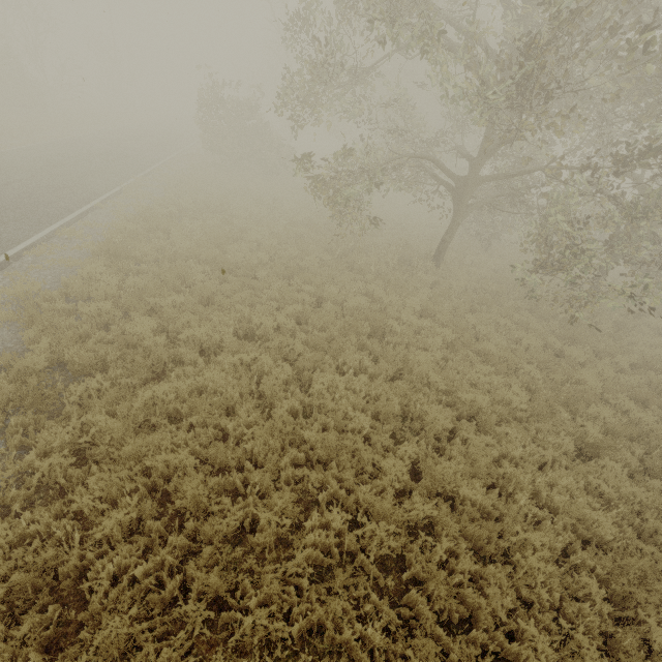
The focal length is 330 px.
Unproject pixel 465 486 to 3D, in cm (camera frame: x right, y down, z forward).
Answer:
(229, 265, 562)

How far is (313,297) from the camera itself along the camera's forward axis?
10898 mm

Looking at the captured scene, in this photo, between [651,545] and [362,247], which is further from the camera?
[362,247]

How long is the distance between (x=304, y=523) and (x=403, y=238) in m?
15.1

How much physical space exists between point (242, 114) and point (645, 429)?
83.6 ft

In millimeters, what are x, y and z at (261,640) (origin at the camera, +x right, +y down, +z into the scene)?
(-828, 3672, 3924)

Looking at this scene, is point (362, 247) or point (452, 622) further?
point (362, 247)

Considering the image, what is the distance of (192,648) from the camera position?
3777mm

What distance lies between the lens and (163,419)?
6215 mm

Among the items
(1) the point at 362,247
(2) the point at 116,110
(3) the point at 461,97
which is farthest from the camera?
(2) the point at 116,110

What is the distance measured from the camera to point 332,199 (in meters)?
12.4

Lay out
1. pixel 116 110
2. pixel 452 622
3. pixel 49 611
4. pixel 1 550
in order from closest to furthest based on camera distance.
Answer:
pixel 49 611 < pixel 1 550 < pixel 452 622 < pixel 116 110

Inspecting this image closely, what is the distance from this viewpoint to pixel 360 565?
474 cm

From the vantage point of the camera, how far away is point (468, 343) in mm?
9688

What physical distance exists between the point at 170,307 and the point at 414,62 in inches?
1082

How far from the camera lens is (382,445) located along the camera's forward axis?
6.47 metres

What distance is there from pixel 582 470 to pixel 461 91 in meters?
9.15

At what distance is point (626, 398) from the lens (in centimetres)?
838

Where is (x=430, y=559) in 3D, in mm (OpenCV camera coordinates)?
(1458, 3332, 4836)

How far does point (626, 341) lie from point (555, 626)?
10.7 m

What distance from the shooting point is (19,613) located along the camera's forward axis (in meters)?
3.77

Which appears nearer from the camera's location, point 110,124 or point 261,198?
point 261,198
